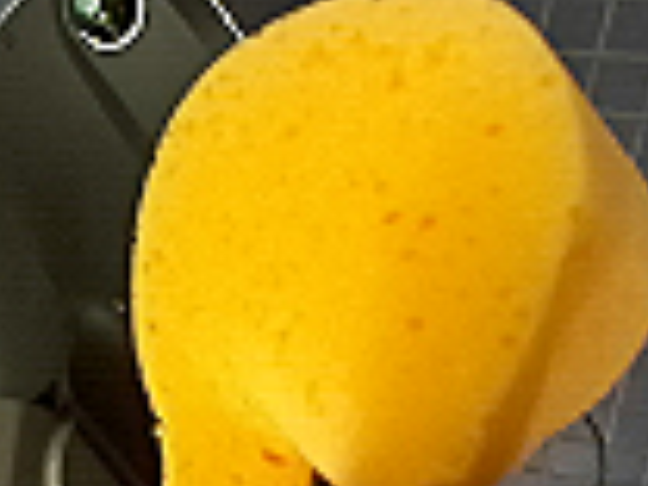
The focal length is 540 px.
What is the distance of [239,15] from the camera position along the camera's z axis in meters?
0.316

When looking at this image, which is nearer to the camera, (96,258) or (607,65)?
(96,258)

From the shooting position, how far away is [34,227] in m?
0.387

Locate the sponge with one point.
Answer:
(389,239)

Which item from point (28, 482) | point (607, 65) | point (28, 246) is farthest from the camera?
point (607, 65)

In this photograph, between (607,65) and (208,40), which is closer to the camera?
(208,40)

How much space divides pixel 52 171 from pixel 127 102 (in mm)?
82

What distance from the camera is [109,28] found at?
0.322 metres

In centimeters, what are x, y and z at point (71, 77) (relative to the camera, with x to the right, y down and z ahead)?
(-16.9, -11.1, 34.9)

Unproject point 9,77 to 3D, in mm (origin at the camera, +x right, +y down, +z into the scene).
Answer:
(-222, -117, 364)

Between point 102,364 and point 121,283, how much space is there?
0.056 metres

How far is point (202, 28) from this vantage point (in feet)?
1.040

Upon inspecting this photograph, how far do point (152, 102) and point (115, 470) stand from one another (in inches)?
9.52

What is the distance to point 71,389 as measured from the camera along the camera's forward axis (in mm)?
347

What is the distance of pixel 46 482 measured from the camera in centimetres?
31.8

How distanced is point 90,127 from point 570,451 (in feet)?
2.011

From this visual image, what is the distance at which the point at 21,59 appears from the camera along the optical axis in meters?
0.358

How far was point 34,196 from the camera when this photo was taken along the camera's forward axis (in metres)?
0.380
